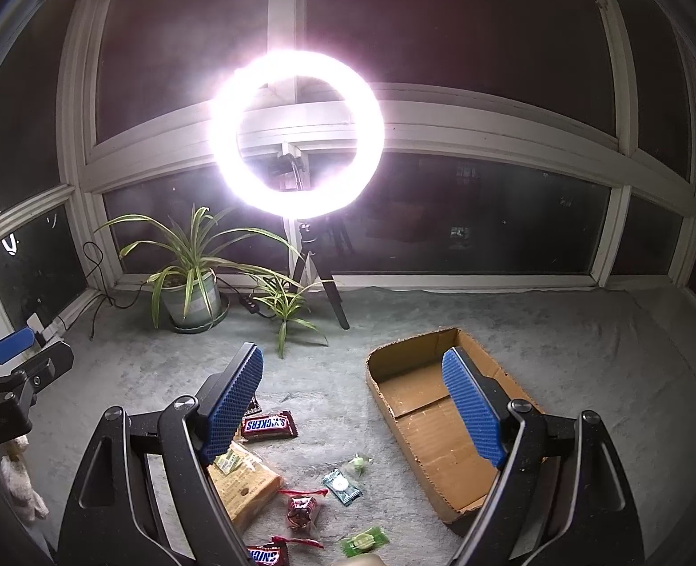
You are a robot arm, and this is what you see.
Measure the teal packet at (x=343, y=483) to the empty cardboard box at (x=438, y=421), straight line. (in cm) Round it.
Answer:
About 15 cm.
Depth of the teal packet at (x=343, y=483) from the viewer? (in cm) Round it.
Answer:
About 26 cm.
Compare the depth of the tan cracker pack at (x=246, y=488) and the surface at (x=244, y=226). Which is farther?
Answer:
The surface at (x=244, y=226).
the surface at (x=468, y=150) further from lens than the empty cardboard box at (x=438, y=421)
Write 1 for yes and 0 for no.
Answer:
1
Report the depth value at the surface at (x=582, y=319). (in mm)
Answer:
About 476 mm.
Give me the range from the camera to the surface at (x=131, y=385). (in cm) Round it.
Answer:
About 36 cm.
